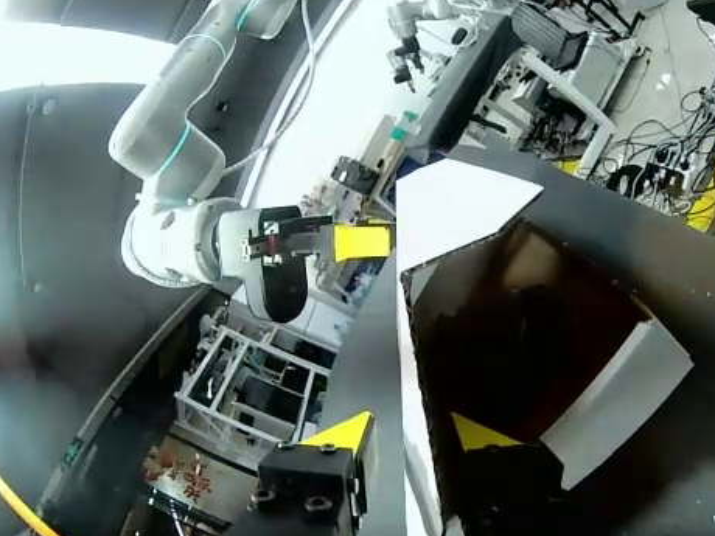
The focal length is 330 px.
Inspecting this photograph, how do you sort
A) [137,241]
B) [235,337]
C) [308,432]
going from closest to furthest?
[137,241] < [308,432] < [235,337]

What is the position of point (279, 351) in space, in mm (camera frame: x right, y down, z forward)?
(-967, 985, 3799)

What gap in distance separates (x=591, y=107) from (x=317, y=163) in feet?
13.894

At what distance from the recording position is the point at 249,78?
4.078 meters

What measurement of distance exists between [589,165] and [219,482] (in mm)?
4178

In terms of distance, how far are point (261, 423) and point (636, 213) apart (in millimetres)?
3373

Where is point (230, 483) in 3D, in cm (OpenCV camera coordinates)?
(-151.1, 229.4, 285.6)

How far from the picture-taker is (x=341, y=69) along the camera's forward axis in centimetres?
426.2

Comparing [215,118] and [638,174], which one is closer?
[638,174]

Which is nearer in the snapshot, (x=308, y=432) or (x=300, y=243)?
(x=300, y=243)

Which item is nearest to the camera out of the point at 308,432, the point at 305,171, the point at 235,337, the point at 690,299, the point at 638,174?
the point at 690,299

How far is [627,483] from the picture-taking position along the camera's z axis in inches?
2.54

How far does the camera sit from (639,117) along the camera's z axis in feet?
3.158

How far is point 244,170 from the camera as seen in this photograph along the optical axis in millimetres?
4735

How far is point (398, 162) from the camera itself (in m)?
4.435

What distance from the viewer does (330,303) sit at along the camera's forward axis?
500.0 cm

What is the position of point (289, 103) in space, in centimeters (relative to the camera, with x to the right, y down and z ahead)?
(-110.7, -250.9, 451.4)

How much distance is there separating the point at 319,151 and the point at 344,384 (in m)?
4.696

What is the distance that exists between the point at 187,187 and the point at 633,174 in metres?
1.435

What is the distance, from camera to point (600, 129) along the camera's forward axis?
44.87 inches

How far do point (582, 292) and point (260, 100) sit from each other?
507.2 centimetres

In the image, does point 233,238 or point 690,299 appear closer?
point 690,299

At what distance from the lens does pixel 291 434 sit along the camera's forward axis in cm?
290.8
